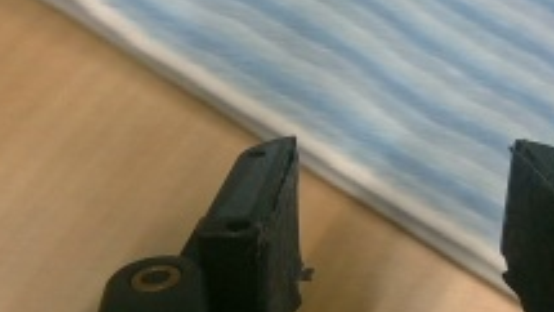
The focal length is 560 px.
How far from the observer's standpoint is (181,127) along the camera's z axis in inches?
6.65

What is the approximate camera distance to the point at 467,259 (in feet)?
0.51

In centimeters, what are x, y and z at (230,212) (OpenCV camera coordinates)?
(-0.6, 0.8, 8.1)

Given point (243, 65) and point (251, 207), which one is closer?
point (251, 207)

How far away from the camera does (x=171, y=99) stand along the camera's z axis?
172mm

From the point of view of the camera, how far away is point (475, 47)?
177 millimetres

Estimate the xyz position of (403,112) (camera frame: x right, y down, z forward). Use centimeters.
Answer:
(3.9, -1.4, 16.9)

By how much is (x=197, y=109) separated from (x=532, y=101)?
10.5 centimetres

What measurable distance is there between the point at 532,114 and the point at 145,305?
0.14 m

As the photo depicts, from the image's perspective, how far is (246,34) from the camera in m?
0.18

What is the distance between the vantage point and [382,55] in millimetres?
176

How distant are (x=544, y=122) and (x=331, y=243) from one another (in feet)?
0.26

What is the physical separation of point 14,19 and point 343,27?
10.0 centimetres

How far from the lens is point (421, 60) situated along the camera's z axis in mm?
175

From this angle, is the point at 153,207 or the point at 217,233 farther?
the point at 153,207

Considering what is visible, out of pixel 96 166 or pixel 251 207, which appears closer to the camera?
pixel 251 207

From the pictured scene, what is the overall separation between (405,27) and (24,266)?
13.1 centimetres

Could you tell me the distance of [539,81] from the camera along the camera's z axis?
0.567 ft

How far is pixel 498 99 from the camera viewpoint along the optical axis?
6.72 inches

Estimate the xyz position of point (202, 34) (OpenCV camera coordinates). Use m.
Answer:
(-0.022, -0.037, 0.177)

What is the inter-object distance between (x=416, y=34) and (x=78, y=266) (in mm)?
121
